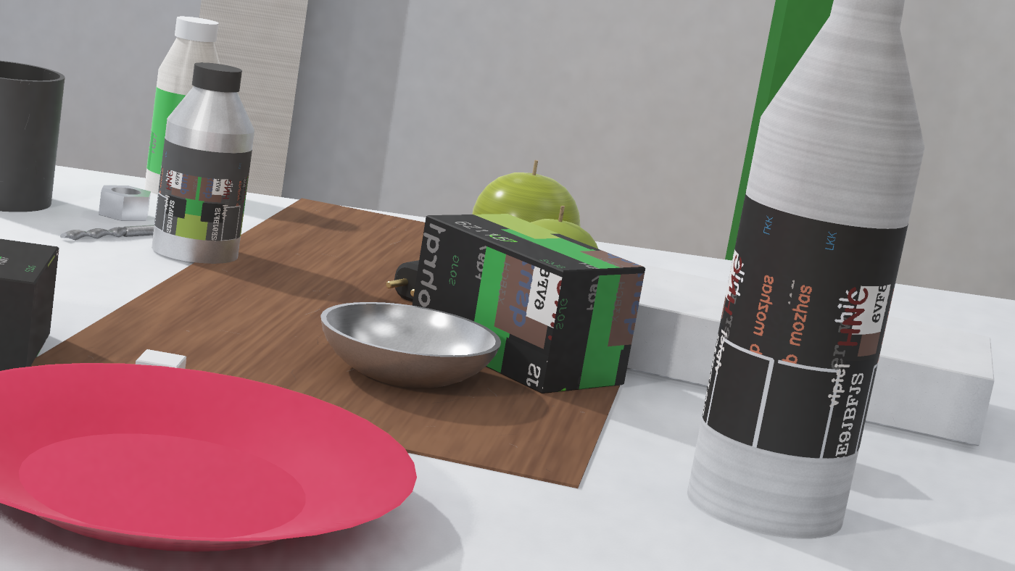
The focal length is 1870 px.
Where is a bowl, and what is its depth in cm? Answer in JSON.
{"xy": [409, 337], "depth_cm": 105.2}
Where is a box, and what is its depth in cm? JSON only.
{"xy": [533, 298], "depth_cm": 102.8}
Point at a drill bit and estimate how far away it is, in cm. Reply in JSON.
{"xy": [111, 232], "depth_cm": 121.0}
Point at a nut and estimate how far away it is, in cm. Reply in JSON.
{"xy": [124, 203], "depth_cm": 126.1}
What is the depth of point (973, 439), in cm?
106.6
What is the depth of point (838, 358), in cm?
85.2
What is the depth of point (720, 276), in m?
1.40
